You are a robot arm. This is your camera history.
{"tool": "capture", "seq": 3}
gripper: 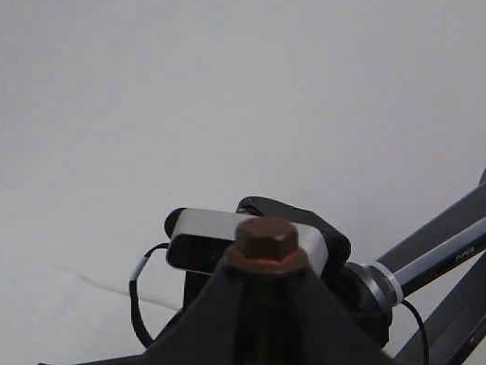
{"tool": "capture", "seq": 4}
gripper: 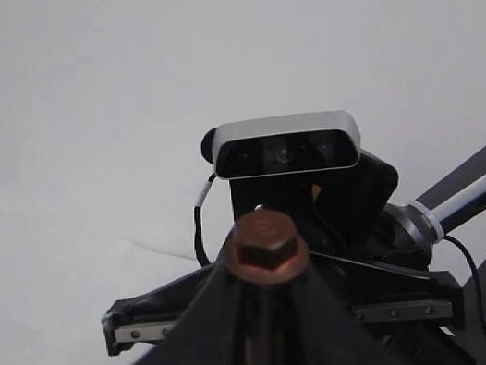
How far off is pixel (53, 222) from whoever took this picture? 0.680 m
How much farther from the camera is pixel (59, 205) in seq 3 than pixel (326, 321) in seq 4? 0.579 m
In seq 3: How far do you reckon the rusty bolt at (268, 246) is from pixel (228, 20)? 0.500 m
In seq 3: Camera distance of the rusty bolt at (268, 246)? 0.103 m
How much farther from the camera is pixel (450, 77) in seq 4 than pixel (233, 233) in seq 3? 0.344 m
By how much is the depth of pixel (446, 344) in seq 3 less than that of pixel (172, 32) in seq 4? 0.151 m
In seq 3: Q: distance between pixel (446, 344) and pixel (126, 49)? 0.486 m
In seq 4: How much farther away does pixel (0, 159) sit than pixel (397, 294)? 0.479 m
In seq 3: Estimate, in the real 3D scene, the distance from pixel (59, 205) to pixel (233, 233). 0.523 m
